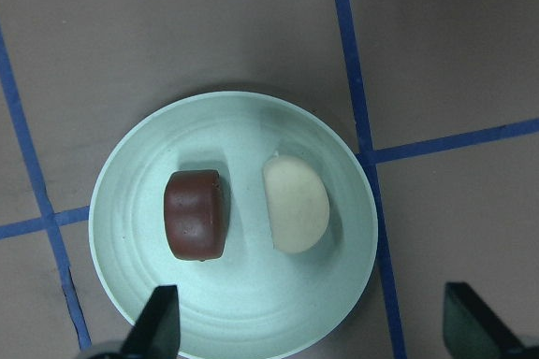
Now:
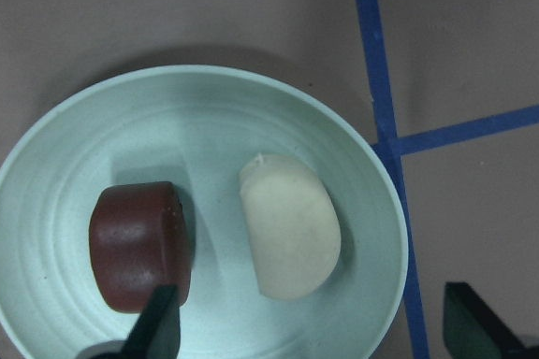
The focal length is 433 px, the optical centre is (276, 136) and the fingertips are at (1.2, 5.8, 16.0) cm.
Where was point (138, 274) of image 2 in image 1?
[194, 227]
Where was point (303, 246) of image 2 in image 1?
[303, 211]
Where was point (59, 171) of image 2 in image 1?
[143, 161]
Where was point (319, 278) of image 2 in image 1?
[314, 236]
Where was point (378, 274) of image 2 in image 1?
[358, 247]
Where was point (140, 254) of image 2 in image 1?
[196, 214]
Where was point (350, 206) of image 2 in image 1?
[339, 196]
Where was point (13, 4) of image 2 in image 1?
[127, 52]
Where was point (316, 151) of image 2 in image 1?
[316, 156]
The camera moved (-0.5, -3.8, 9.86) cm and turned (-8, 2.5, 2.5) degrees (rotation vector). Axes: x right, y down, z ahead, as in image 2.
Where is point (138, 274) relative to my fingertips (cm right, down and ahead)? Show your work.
Match in image 1: (194, 227)
Lens distortion: small
Without the rotation = (194, 227) rotated by (8, -2.5, -2.5) degrees = (179, 170)
Parallax in y = 170 - 274 = -104 px
Pixels from centre = 170 - 136 = 34 px
Depth = (focal length × move down - pixels from centre × move ahead) / parallax = (433 × (-3.8) - 34 × 9.86) / (-104) = (-1645.4 - 335.24) / (-104) = -1980.64 / (-104) = 19.0 cm
Right of the camera = (x - centre x) × depth / focal length = (138 - 276) × 19.0 / 433 = -6.1 cm
Down from the camera = (y - centre y) × depth / focal length = (274 - 136) × 19.0 / 433 = 6.1 cm
Offset = (right, down, depth) - fingertips = (-6.1, 6.1, 19.0) - (1.2, 5.8, 16.0) = (-7.3, 0.3, 3.0) cm
If I closed now, would that point be between the fingertips? no
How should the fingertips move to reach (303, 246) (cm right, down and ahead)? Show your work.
Match in image 1: (303, 211)
Lens distortion: small
Without the rotation = (303, 211) rotated by (8, -2.5, -2.5) degrees = (286, 149)
Parallax in y = 149 - 246 = -97 px
Pixels from centre = 149 - 136 = 13 px
Depth = (focal length × move down - pixels from centre × move ahead) / parallax = (433 × (-3.8) - 13 × 9.86) / (-97) = (-1645.4 - 128.18) / (-97) = -1773.58 / (-97) = 18.3 cm
Right of the camera = (x - centre x) × depth / focal length = (303 - 276) × 18.3 / 433 = 1.1 cm
Down from the camera = (y - centre y) × depth / focal length = (246 - 136) × 18.3 / 433 = 4.6 cm
Offset = (right, down, depth) - fingertips = (1.1, 4.6, 18.3) - (1.2, 5.8, 16.0) = (-0.1, -1.2, 2.3) cm
If I closed now, would that point be between the fingertips? no
